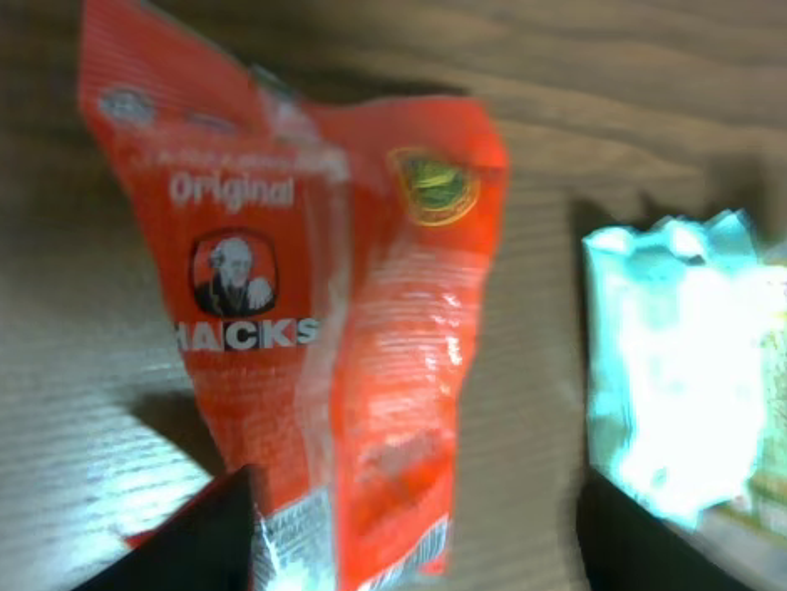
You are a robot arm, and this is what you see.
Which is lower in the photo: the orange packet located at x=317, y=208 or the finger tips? The finger tips.
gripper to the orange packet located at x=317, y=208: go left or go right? Left.
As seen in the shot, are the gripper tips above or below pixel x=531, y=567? Above.
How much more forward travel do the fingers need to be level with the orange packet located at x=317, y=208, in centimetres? 4.5 centimetres.
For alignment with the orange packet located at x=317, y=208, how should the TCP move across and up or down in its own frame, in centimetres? Left by 2.0 centimetres, then up by 3.8 centimetres.
